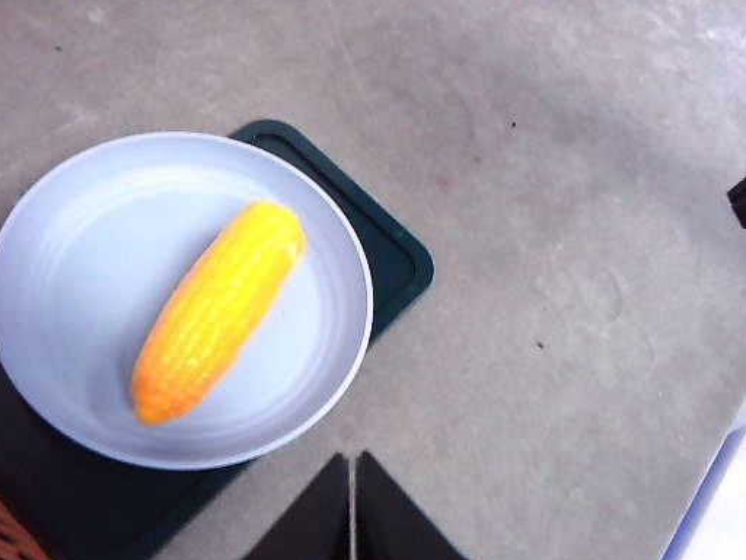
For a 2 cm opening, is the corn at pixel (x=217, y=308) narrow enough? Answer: no
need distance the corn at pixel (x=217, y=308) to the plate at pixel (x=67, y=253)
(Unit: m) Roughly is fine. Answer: 0.10 m
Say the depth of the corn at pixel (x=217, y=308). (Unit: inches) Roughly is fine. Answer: 13 in
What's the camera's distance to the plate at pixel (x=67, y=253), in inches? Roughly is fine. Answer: 15 in
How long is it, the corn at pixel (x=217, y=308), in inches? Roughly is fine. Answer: 6 in
